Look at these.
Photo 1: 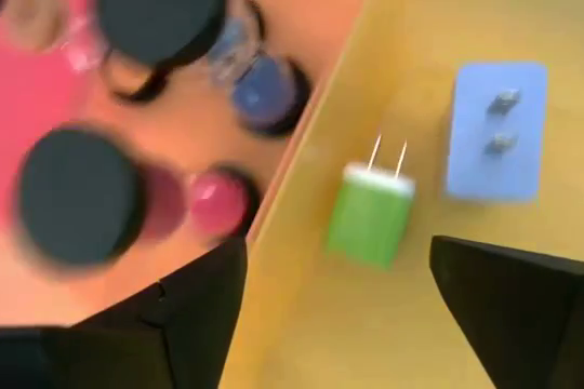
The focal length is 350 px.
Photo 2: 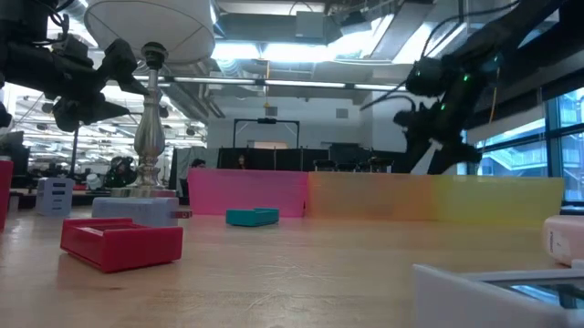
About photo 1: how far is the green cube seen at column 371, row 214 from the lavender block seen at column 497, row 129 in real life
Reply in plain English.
0.057 meters or so.
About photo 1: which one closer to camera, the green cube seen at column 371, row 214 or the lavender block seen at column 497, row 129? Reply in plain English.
The lavender block sits closer.
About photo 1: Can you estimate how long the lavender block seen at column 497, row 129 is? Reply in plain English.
Roughly 0.045 meters at its longest.
